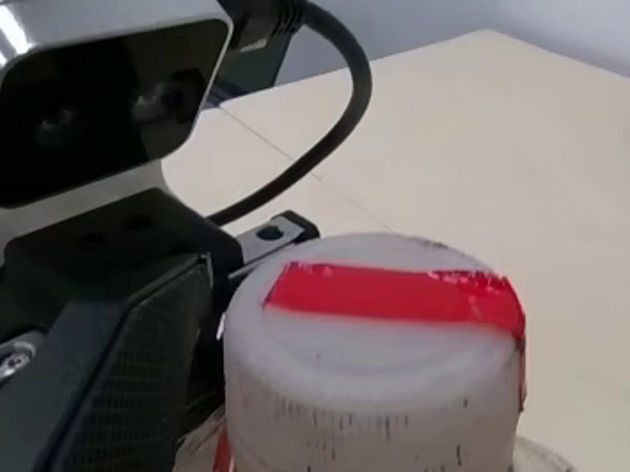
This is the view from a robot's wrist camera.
**Question:** How much distance separates the camera from point x=162, y=190?
[A] 6.5 inches [B] 10.2 inches
**Answer:** A

**Question:** How much distance separates the camera from point x=93, y=36?
[A] 8.5 inches [B] 2.1 inches [C] 16.9 inches [D] 4.2 inches
**Answer:** D

**Question:** How much distance separates the camera from point x=611, y=86?
[A] 40.3 inches [B] 27.0 inches
**Answer:** B

